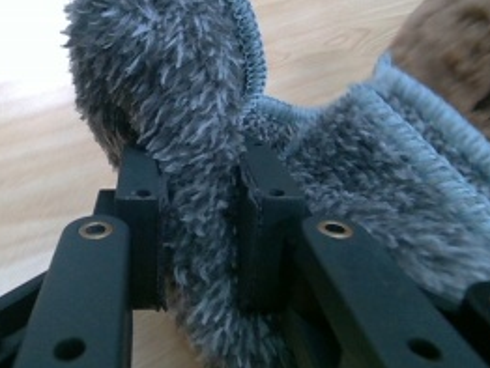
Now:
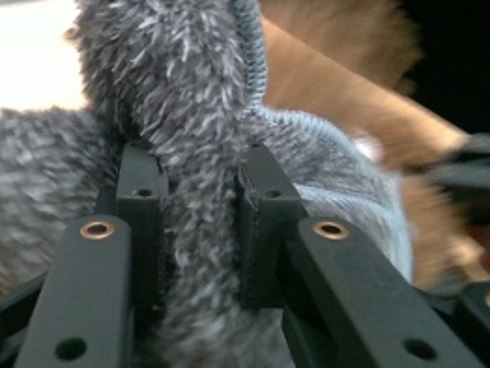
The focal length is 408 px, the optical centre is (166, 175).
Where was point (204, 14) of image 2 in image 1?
moved
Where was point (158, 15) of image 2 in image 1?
moved
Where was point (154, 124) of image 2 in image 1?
moved
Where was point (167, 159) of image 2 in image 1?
moved
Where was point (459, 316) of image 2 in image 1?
on the gripper
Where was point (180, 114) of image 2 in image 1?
moved
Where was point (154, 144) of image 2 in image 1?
moved
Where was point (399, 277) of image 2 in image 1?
on the gripper
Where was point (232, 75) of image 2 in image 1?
moved
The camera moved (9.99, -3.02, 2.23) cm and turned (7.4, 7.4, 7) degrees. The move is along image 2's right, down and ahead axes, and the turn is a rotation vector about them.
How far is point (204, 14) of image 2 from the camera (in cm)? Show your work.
In image 1: it moved, so can't triangulate
Depth by eye ≈ 10.1 cm
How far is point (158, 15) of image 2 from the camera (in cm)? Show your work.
In image 1: it moved, so can't triangulate
Depth by eye ≈ 9.9 cm
